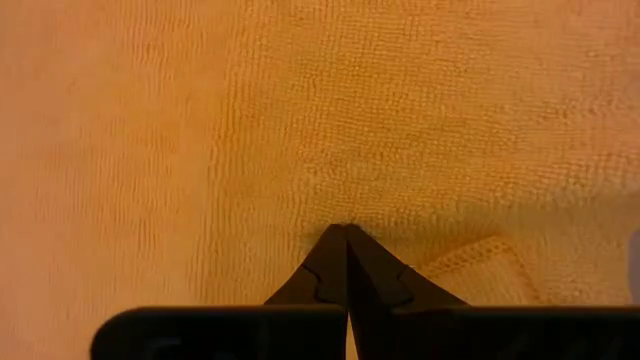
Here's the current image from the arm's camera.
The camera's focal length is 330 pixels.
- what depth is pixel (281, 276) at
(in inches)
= 4.4
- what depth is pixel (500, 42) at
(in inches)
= 3.7
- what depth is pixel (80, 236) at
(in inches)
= 5.0
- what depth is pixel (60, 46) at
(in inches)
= 4.8
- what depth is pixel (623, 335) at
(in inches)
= 1.4
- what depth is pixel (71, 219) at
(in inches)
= 5.0
